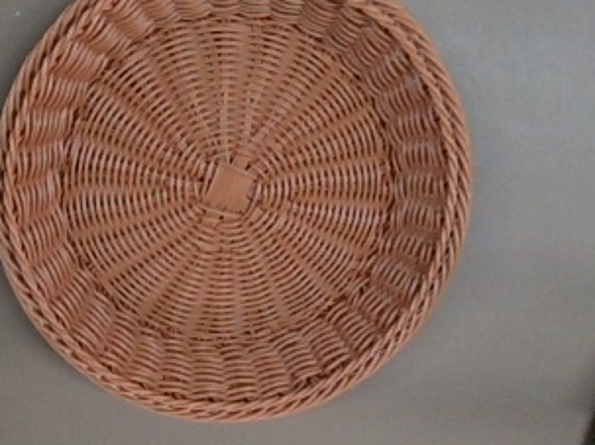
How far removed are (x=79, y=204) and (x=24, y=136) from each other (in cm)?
6.4

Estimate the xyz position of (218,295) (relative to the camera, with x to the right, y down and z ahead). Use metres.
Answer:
(-0.054, 0.050, 0.521)

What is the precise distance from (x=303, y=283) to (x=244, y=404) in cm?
9.3

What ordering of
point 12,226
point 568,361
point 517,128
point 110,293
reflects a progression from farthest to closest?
point 568,361 > point 517,128 > point 110,293 > point 12,226

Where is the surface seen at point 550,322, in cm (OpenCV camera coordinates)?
(18.3, 7.4, 58.4)

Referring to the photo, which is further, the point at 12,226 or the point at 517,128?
the point at 517,128

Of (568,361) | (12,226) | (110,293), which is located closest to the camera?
(12,226)

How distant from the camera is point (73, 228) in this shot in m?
0.490

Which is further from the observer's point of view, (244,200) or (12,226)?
(244,200)

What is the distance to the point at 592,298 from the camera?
0.587 metres

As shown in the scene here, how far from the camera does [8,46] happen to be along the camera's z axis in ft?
1.562

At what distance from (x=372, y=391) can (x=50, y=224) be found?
263 millimetres

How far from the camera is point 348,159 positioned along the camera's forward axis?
519mm

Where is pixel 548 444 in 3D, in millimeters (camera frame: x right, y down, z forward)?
(191, 171, 603)

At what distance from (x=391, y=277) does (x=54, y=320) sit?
0.223 m

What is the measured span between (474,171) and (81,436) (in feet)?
1.102

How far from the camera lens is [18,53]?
18.81 inches

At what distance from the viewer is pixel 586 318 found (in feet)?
1.931

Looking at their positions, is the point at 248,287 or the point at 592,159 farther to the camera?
the point at 592,159

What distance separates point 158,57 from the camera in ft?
1.588

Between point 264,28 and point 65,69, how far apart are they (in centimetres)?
12.8

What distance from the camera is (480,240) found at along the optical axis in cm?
56.1

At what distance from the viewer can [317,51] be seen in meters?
0.502
